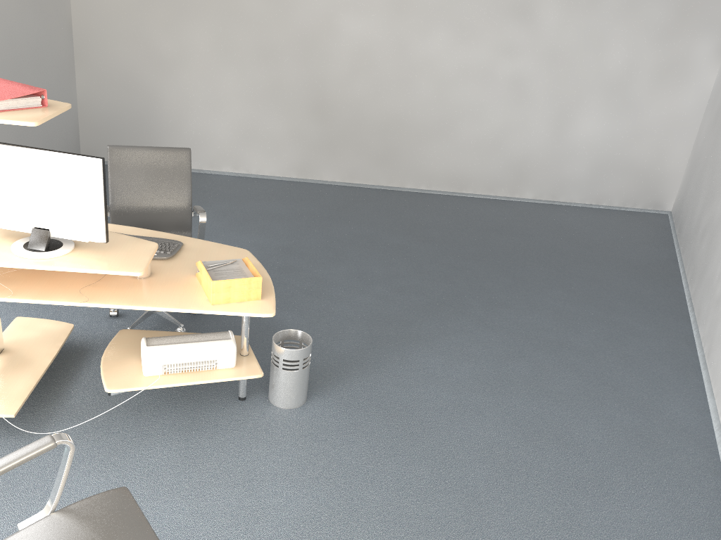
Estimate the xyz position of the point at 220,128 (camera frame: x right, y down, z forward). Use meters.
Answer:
(-1.54, -1.56, 6.86)

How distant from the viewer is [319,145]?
703cm

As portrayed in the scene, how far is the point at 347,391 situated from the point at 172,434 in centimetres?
98

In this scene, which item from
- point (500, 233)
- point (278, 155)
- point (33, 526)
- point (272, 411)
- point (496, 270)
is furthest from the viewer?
point (278, 155)

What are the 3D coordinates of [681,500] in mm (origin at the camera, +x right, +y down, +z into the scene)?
(1547, 1115, 3011)

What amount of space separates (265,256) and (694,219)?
416 cm

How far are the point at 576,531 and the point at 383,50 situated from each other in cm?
530

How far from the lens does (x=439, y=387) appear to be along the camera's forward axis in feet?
12.0

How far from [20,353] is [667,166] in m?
7.10

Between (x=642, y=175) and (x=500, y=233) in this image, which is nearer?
(x=500, y=233)

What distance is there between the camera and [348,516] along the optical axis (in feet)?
8.79

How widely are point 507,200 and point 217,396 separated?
199 inches

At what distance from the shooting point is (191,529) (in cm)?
252

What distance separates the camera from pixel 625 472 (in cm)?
315

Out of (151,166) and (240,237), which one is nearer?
(151,166)

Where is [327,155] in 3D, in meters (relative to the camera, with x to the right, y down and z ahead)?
(-0.37, -1.30, 7.08)

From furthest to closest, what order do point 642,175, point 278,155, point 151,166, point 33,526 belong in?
1. point 642,175
2. point 278,155
3. point 151,166
4. point 33,526

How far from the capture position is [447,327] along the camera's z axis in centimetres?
435

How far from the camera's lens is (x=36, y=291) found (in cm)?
266

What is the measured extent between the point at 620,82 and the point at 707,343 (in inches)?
149

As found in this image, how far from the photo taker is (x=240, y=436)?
307cm

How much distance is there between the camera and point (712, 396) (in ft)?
12.7
